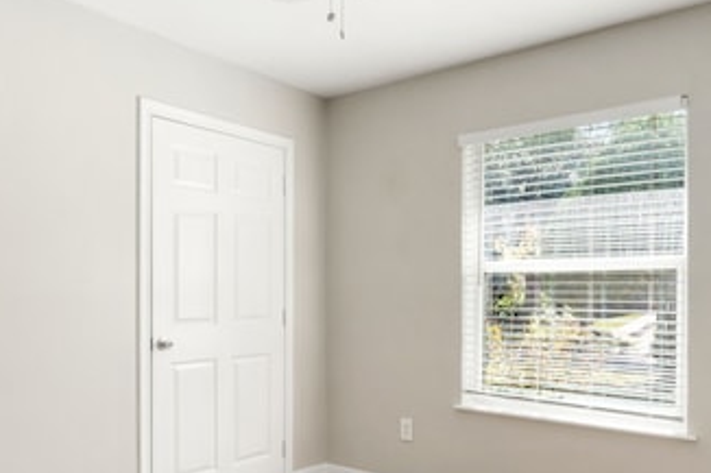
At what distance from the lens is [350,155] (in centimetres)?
424

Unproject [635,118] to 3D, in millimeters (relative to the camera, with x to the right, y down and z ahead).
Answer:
(1305, -538, 3146)

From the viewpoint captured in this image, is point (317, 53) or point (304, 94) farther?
point (304, 94)

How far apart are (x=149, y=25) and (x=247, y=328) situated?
5.46 ft

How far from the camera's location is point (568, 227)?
10.9 feet

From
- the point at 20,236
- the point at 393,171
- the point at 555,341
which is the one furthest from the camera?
the point at 393,171

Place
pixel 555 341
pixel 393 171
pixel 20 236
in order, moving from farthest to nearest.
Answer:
1. pixel 393 171
2. pixel 555 341
3. pixel 20 236

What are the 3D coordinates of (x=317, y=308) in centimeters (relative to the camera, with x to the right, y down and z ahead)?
(-25, 47, 421)

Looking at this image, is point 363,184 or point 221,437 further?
point 363,184

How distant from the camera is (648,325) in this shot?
3029mm

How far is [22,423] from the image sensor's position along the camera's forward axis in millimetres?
2701

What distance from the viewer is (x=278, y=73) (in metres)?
3.91

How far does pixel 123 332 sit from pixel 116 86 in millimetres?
1175

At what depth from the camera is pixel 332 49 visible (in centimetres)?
354

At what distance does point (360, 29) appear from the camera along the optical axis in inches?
129

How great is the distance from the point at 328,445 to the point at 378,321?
0.93 m

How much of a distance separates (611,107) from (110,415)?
279cm

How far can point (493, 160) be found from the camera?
364 centimetres

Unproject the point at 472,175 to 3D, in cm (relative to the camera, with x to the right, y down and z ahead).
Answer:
(64, -33, 369)

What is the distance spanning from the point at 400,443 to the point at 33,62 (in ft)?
9.01

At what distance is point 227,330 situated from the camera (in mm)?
3625

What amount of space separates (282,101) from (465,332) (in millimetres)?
1776

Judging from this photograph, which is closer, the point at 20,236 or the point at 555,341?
the point at 20,236
